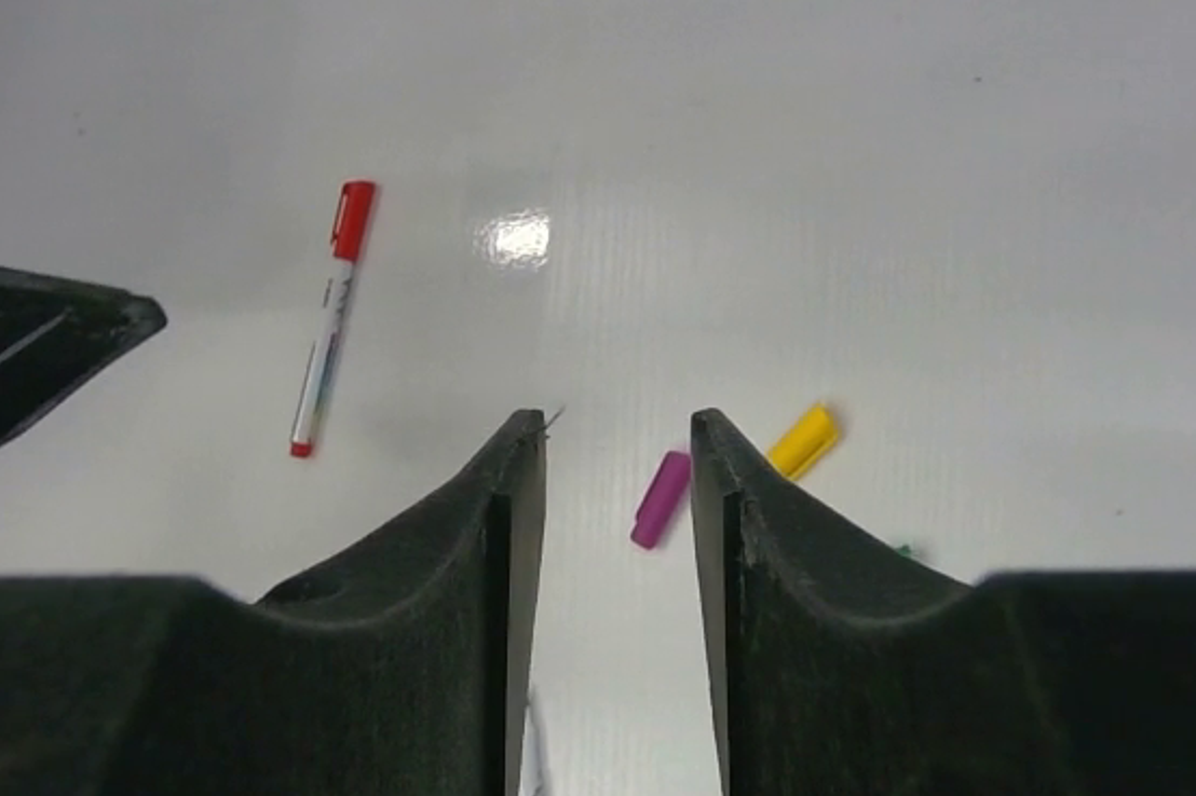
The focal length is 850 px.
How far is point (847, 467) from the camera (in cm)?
31.7
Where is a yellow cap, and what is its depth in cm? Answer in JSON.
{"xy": [817, 432], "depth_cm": 31.5}
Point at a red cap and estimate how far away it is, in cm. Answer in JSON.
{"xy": [357, 195], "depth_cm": 42.4}
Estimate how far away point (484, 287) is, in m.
0.395
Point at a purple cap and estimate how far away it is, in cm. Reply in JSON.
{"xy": [668, 486], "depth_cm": 33.7}
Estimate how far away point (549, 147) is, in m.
0.392
